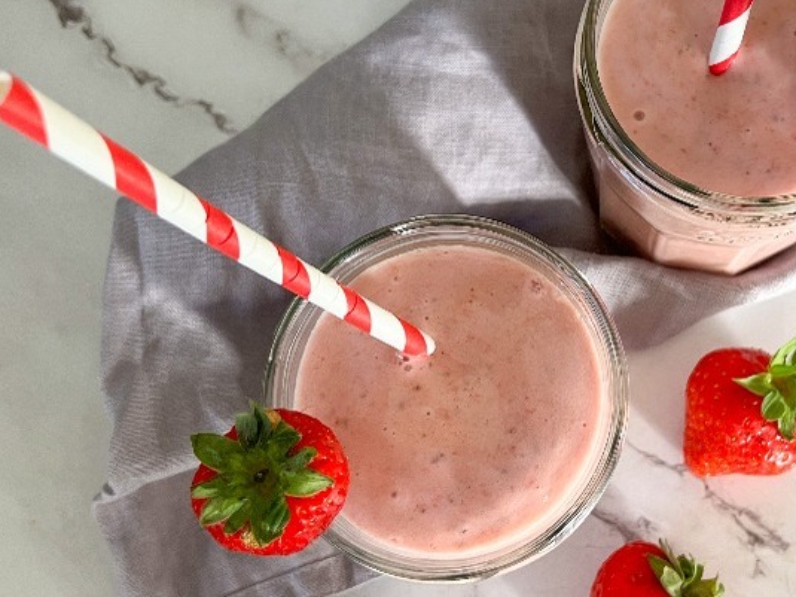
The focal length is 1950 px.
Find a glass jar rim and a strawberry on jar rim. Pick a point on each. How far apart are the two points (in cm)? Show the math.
Glass jar rim: at (601, 346), depth ≈ 47.2 cm
Strawberry on jar rim: at (268, 481), depth ≈ 43.0 cm
Difference in the image plane ≈ 8.0 cm
Depth difference = 47.2 - 43.0 = 4.2 cm
Total distance = √(difference in the image plane² + depth difference²) = √(8.0² + 4.2²) = 9.0 cm
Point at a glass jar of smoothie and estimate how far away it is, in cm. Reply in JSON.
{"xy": [460, 404], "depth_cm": 46.6}
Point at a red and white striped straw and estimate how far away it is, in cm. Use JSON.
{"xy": [185, 210], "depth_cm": 36.8}
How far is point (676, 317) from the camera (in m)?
0.497
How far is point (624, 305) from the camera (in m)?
0.494
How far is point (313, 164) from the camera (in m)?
0.481
